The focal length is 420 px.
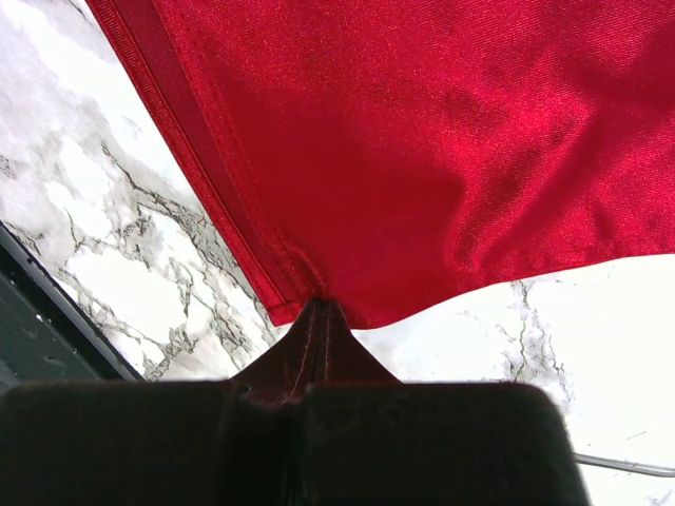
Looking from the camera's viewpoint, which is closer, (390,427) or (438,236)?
(390,427)

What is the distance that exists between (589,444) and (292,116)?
25.5cm

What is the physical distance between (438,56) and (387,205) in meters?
0.052

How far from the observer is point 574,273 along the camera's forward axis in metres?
0.172

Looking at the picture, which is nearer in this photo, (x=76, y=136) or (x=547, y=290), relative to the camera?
(x=76, y=136)

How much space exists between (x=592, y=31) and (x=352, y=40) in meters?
0.069

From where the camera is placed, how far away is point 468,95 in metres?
0.131

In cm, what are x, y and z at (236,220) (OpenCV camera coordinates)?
(-4.0, -1.3, 16.1)

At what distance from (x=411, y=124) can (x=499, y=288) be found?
0.084 m

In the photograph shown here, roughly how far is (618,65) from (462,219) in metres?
0.066

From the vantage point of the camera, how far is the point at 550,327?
190 mm

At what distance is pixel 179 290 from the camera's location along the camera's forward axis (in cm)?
18.5

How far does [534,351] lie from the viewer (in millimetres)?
200

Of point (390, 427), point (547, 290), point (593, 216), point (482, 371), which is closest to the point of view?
point (390, 427)

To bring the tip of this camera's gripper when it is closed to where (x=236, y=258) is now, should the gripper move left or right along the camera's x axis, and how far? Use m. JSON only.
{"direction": "left", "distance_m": 0.037}

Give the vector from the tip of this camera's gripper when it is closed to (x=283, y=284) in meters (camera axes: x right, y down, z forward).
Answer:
(-0.018, -0.007, 0.026)

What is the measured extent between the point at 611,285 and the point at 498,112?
0.096 meters

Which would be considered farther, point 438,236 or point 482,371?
point 482,371

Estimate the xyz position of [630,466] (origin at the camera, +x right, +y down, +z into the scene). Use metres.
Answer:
(0.183, 0.134, 0.259)

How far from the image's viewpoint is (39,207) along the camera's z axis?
16.2cm

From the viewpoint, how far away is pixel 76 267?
179mm

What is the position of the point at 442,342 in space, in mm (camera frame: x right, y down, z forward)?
(49, 42, 198)

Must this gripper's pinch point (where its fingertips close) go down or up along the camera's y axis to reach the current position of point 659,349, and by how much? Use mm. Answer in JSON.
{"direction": "down", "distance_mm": 26}

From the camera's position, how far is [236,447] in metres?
0.040

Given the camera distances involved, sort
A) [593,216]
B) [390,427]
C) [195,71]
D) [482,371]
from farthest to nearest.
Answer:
[482,371] > [593,216] > [195,71] > [390,427]

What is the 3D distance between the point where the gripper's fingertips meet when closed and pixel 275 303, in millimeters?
41

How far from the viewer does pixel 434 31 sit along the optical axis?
11.9 cm
